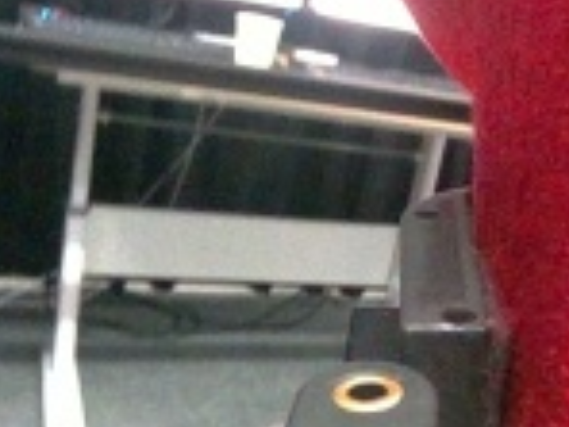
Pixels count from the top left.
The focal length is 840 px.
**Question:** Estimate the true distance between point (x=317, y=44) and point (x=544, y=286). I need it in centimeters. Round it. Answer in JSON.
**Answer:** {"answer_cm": 170}

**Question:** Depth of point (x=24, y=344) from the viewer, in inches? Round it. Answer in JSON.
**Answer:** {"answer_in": 74}

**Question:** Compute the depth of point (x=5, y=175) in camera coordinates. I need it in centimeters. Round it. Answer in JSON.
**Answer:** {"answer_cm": 195}

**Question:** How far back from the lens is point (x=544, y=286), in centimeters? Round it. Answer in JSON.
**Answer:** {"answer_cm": 8}

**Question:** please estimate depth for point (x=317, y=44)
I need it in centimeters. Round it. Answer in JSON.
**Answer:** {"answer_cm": 174}

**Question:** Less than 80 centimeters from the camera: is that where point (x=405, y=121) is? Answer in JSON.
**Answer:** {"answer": false}

